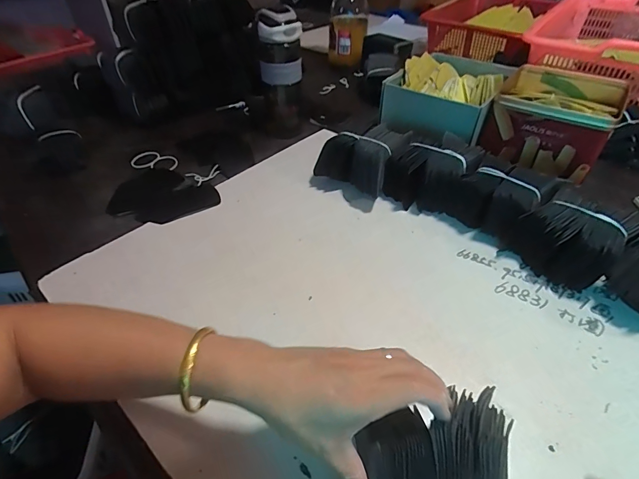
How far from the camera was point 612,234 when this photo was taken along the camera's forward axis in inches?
17.45

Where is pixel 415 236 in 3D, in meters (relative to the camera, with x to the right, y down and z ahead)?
(0.140, -0.004, 0.554)

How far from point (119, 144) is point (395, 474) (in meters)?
0.743

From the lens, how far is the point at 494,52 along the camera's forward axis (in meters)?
0.942

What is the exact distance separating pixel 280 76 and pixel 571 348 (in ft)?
2.040

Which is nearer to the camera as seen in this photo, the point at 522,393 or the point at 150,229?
the point at 522,393

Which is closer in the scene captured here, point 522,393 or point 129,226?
point 522,393

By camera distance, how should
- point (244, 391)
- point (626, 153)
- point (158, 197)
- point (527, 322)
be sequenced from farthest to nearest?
point (626, 153) → point (158, 197) → point (527, 322) → point (244, 391)

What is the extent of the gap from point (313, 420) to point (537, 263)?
380 mm

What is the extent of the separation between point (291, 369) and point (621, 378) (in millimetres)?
357

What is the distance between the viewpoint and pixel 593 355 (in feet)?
1.337

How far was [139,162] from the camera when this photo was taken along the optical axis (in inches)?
28.23

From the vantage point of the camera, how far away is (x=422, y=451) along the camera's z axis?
0.273m

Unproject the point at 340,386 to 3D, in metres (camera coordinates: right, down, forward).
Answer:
(0.014, 0.101, 0.254)

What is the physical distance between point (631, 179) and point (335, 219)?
53.9 cm

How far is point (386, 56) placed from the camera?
928 millimetres

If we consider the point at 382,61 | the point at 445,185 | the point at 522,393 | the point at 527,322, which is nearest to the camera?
the point at 522,393

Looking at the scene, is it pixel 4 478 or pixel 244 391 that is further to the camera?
pixel 4 478

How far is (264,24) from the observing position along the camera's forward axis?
0.645 metres

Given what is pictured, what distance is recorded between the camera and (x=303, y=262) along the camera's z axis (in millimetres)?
516

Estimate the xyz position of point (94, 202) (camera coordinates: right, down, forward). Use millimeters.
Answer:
(-394, -65, 650)

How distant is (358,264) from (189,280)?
0.776 ft

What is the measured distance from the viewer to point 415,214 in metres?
0.589
